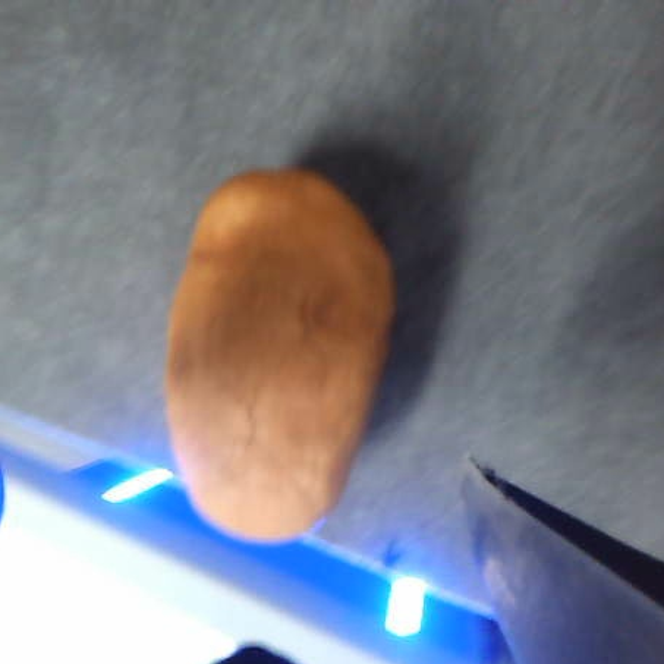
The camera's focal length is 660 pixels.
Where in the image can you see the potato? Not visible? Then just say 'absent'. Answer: x=280, y=353
